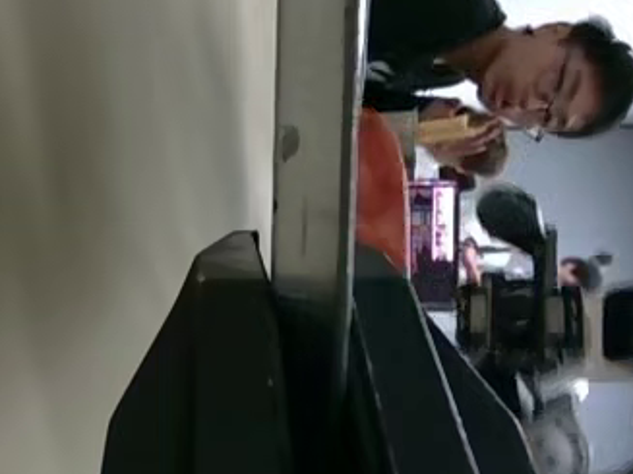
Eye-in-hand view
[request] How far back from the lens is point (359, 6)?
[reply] 6.1 cm.
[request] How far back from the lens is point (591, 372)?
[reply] 41.4 cm.
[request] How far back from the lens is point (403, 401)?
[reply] 6.3 cm.
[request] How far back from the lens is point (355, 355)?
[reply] 6.8 cm.
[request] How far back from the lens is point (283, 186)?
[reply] 6.9 cm.
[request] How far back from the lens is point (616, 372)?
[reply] 41.0 cm.
